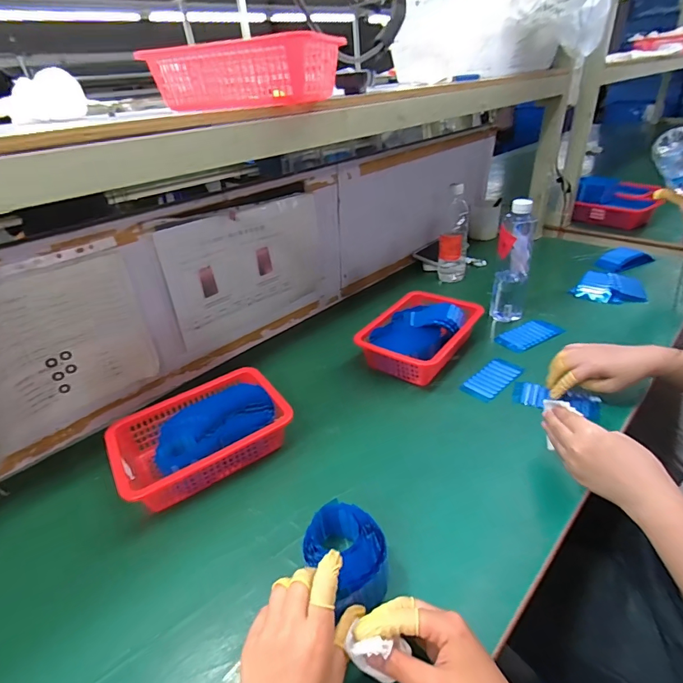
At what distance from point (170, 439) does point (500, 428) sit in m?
0.47

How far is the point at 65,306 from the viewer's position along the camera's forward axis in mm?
541

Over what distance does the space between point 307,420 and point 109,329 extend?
321mm

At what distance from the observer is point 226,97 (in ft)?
1.61

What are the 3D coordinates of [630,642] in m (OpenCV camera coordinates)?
(0.358, 0.374, 0.503)

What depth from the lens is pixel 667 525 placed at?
0.38 m

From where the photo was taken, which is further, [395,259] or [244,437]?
[395,259]

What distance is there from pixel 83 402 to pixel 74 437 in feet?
0.18

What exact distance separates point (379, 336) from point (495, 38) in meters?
0.65

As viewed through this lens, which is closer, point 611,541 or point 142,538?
point 142,538

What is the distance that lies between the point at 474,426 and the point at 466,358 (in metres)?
0.16

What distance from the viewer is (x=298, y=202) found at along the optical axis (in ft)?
2.45

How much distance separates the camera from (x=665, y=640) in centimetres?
49.2

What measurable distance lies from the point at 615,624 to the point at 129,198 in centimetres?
85.0

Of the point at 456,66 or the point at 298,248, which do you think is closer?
the point at 298,248

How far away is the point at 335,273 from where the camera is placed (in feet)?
3.02

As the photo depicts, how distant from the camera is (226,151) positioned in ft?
1.51

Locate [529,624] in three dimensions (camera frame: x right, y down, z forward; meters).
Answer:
(0.268, 0.405, 0.580)

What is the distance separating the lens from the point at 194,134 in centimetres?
43.5

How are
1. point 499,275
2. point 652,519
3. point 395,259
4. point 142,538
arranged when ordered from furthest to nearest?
point 395,259, point 499,275, point 142,538, point 652,519

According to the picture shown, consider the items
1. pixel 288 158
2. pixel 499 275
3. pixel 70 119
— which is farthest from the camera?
pixel 499 275

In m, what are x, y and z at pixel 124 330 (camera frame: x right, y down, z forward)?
(-0.326, -0.017, 0.609)

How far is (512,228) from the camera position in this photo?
76.8 centimetres
